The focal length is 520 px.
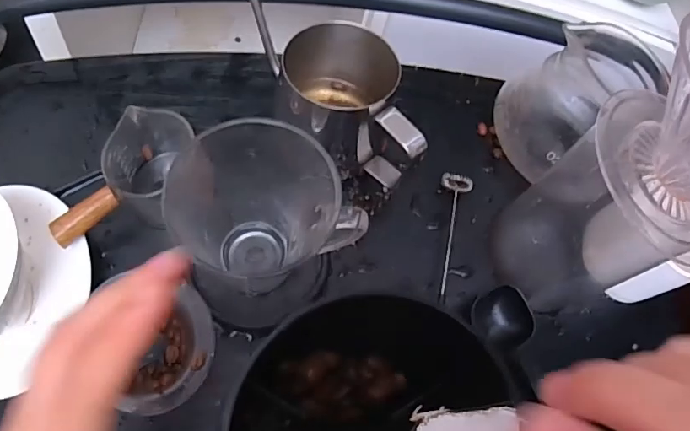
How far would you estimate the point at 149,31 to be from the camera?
0.82m

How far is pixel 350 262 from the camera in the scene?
340 mm

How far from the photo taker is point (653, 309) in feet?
1.29

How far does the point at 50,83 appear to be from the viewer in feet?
1.21

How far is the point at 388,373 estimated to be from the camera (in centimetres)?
18.5

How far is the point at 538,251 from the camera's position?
35.4 cm
